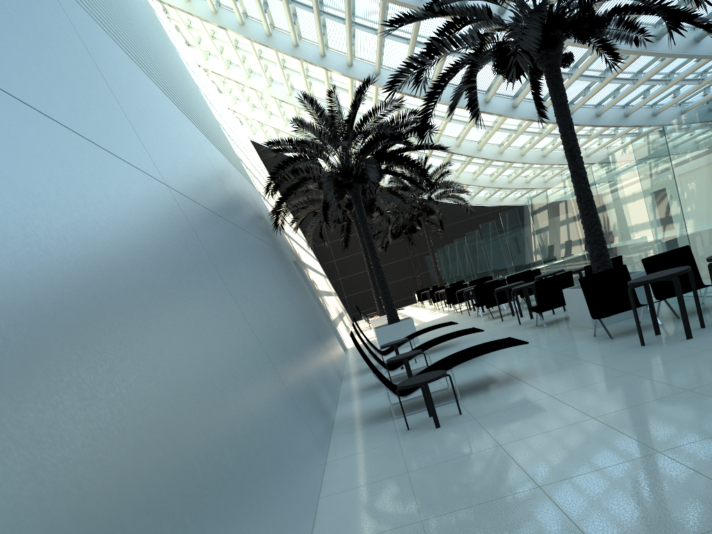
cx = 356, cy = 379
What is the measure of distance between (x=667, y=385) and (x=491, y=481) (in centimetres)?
217

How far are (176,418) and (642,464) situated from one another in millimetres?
2902

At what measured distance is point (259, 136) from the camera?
38219 mm

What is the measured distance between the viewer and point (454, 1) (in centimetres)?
1005

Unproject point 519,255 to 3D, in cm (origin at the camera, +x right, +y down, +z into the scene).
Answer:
(478, -363, 1770)

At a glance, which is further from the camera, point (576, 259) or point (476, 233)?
point (476, 233)

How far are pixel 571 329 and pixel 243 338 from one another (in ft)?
21.1

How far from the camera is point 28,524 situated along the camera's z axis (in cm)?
175

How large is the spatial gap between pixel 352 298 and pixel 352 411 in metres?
31.9

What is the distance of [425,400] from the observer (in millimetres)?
6954

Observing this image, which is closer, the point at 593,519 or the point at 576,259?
the point at 593,519

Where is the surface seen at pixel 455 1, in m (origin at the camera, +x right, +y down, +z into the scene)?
(1.64, -6.28, 10.05)

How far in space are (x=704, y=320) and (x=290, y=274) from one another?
930 cm

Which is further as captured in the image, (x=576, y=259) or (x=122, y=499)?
(x=576, y=259)

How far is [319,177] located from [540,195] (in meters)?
8.56

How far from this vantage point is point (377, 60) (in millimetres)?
19188

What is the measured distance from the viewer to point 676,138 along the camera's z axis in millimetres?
8833

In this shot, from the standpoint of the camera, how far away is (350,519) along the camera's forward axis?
4.53m

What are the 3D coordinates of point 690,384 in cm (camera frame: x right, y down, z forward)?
(290, 4, 526)

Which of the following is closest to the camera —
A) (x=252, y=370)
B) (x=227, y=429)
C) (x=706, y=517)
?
(x=706, y=517)

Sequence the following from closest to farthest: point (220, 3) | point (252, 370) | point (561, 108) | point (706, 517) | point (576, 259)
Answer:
point (706, 517), point (252, 370), point (561, 108), point (576, 259), point (220, 3)

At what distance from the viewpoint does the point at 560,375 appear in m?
7.09

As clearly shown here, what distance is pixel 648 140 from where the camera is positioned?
9.11 meters
